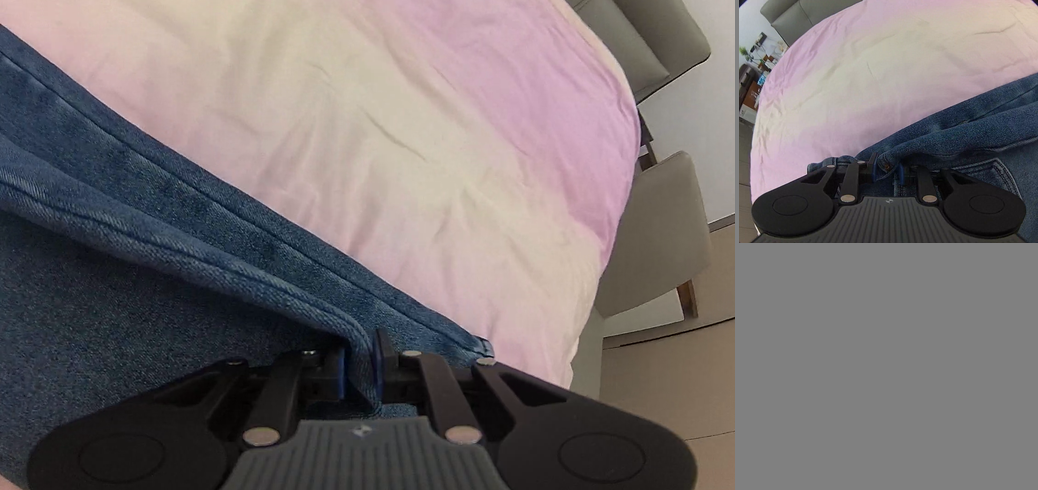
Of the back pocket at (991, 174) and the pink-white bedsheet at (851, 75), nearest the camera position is the back pocket.
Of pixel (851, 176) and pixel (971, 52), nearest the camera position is pixel (851, 176).
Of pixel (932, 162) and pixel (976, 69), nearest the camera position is pixel (932, 162).
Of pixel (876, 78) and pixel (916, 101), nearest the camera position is pixel (916, 101).
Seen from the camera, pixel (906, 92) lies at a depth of 21 cm.
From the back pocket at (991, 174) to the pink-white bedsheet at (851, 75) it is 27 cm.
